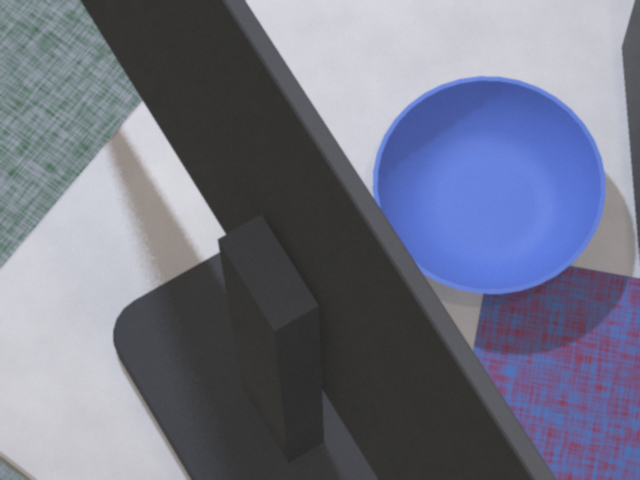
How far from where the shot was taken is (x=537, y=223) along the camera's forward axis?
138.2 cm

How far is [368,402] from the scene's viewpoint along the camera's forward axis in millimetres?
1103

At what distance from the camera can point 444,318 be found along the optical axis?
33.66 inches

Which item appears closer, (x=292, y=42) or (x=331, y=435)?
(x=331, y=435)

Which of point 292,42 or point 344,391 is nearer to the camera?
point 344,391

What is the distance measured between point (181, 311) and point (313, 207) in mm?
414

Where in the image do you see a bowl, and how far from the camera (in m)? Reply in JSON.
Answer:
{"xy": [490, 184], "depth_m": 1.391}

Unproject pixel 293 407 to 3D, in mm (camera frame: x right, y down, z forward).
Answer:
(-15, 92, 1219)

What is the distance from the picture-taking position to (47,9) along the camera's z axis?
2.166m

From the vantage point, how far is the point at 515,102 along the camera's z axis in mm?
1386

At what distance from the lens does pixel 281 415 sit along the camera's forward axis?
1.231 metres

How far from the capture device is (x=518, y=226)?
4.532 ft

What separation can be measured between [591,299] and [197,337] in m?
0.244

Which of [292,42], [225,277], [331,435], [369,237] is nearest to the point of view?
[369,237]

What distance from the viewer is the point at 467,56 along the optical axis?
142.7cm

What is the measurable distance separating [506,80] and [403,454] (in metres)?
0.363

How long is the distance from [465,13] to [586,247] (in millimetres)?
176

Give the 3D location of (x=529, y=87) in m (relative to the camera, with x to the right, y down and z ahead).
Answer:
(0.130, -0.095, 1.376)
